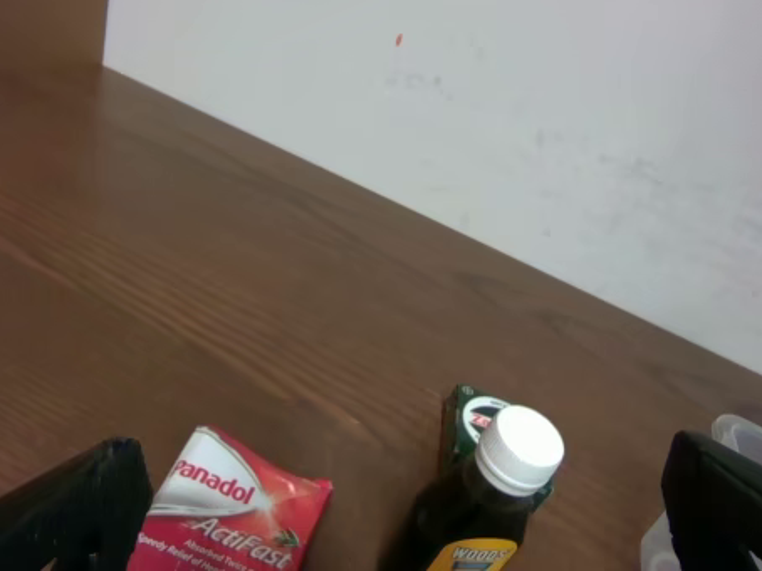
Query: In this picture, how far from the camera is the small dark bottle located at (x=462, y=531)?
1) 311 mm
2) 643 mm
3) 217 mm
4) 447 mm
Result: 3
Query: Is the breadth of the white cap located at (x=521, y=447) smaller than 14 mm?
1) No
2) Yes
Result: 1
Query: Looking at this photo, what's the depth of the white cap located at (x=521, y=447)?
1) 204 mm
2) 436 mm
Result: 1
